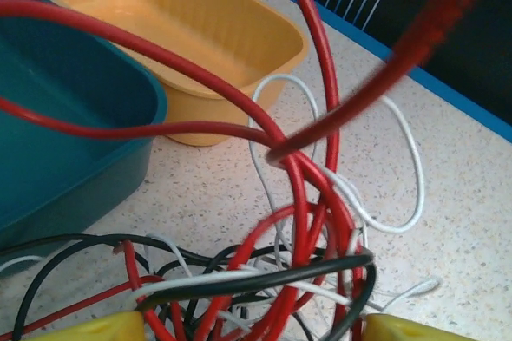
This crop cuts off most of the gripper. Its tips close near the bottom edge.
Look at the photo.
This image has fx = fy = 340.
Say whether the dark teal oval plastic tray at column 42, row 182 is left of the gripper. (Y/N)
Y
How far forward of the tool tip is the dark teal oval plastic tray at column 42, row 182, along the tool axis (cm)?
About 13.3 cm along the axis.
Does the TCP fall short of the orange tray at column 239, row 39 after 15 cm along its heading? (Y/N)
Y
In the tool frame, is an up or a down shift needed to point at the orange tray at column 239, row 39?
Go up.
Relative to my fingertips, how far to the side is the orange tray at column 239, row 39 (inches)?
Just about 0.6 in left.
